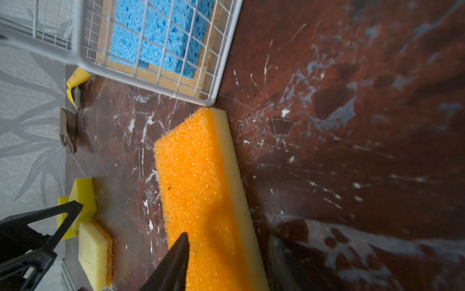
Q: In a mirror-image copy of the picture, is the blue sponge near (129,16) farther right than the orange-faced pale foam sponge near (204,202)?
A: Yes
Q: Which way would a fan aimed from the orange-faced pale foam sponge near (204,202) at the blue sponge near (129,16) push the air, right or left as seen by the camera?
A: Left
